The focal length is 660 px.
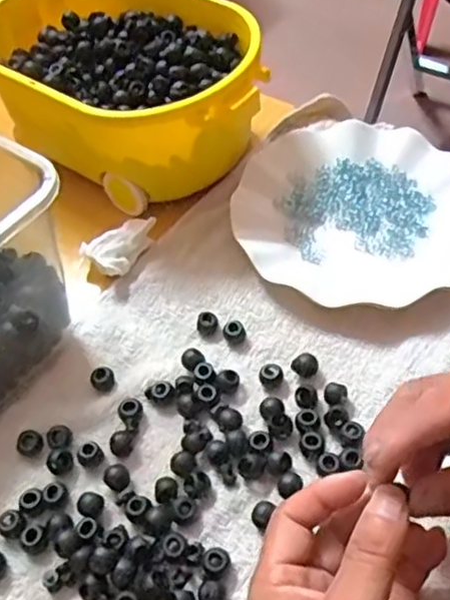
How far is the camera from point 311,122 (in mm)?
588

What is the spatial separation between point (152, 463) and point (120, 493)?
2.7 cm

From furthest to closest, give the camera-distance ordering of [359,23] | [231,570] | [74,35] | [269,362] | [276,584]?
[359,23]
[74,35]
[269,362]
[231,570]
[276,584]

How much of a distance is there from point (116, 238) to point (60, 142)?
4.01 inches

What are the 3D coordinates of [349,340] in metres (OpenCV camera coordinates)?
(0.084, 0.027, 0.440)

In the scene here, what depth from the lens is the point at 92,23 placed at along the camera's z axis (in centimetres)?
56.9

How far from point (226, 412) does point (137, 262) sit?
149mm

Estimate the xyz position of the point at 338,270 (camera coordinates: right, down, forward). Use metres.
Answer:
(0.082, -0.021, 0.471)

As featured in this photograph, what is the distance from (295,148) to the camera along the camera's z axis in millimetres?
536

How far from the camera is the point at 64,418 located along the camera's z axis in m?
0.421

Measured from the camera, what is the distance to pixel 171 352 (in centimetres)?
44.7

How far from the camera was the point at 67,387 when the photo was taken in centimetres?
43.7

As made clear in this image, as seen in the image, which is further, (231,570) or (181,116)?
(181,116)

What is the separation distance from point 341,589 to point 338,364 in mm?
185

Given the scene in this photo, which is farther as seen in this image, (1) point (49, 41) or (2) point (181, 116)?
(1) point (49, 41)

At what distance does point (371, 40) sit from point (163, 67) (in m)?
1.445

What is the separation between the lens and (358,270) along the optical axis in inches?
18.53

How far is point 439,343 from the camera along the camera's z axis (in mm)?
432

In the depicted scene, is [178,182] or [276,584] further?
[178,182]

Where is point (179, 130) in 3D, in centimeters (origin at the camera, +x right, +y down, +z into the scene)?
(-3.2, -11.9, 46.3)

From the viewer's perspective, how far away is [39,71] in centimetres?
53.1

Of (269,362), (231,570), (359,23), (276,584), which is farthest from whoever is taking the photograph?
(359,23)

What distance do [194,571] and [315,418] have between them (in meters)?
0.113
